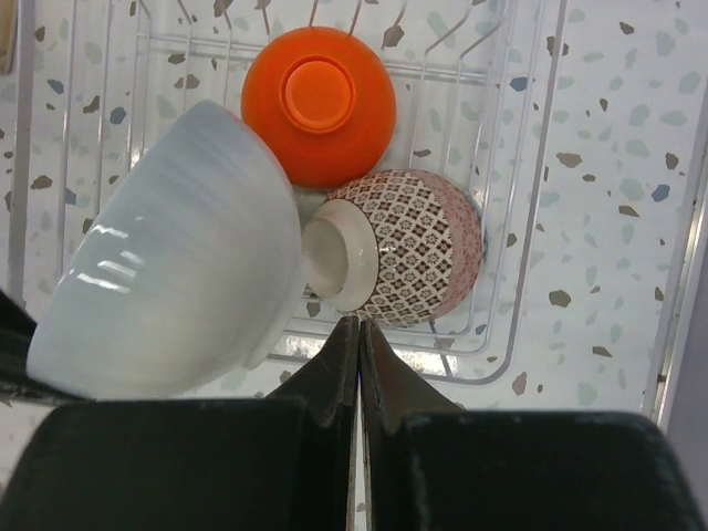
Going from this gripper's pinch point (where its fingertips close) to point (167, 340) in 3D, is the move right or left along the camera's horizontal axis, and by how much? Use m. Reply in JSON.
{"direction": "left", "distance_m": 0.057}

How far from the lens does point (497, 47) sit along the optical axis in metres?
0.35

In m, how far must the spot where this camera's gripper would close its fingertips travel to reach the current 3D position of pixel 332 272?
0.13

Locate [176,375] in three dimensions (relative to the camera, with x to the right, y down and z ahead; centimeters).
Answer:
(-6.0, 3.3, 13.9)

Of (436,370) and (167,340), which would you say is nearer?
(167,340)

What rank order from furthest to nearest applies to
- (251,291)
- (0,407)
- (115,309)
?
(0,407), (251,291), (115,309)

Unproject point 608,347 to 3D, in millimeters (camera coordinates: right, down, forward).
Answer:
(211, 65, 369)

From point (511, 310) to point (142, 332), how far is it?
30.9 cm

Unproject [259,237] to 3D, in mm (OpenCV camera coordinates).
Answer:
(-34, -11, 141)

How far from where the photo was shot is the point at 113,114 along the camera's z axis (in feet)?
1.19

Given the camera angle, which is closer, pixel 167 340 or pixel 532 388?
pixel 167 340

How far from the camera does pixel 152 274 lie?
0.12m

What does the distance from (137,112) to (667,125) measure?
43.7cm

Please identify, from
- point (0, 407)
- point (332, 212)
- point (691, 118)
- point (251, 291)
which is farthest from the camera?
point (0, 407)

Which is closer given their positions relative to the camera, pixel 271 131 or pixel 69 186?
pixel 271 131

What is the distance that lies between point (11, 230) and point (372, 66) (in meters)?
0.34

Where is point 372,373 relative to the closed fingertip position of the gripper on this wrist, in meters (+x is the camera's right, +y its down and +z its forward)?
(0.003, 0.004, -0.056)

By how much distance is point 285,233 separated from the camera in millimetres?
151

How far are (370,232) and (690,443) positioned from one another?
35.1 centimetres

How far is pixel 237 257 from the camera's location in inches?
5.36

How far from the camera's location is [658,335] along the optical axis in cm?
36.7

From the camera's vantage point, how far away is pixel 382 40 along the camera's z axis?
1.147ft

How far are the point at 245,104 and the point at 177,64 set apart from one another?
0.10 metres

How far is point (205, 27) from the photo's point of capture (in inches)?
13.87

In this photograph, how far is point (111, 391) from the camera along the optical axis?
5.38 inches

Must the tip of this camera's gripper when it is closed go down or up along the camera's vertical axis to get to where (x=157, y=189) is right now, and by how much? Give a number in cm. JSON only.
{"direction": "up", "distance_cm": 4.1}

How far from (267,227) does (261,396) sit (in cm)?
29.1
